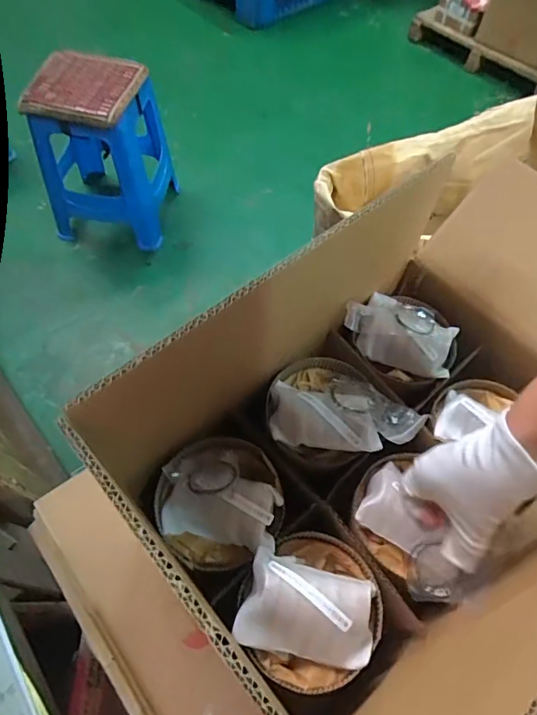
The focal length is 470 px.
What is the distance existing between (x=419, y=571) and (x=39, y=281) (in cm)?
137.1

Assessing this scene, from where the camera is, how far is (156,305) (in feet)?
4.753

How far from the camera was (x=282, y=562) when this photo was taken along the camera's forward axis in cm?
39.7

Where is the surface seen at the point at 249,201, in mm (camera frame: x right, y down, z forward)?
(-68, -559, 1680)

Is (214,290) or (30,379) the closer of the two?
(30,379)

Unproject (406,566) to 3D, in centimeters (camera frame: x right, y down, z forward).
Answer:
(12.4, 18.8, 42.1)

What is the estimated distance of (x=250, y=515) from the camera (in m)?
0.408

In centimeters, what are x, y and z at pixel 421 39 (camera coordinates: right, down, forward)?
(71.3, -148.6, 218.5)

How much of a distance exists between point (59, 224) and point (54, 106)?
15.17 inches

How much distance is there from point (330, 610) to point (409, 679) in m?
0.077

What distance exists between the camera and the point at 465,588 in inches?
15.33

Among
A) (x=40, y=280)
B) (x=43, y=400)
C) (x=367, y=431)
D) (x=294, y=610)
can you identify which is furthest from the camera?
(x=40, y=280)

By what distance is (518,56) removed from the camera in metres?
1.975

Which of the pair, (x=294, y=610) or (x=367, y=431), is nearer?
(x=294, y=610)

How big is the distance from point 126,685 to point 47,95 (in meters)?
1.335

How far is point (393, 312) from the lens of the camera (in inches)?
20.09

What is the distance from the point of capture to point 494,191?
47.7cm

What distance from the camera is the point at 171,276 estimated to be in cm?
151.0

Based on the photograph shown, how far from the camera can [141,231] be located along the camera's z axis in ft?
5.016

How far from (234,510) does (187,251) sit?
4.112 feet

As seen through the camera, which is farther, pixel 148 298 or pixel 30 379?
pixel 148 298

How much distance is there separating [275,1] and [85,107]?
163.5 centimetres

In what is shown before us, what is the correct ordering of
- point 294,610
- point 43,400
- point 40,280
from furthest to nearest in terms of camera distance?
point 40,280, point 43,400, point 294,610
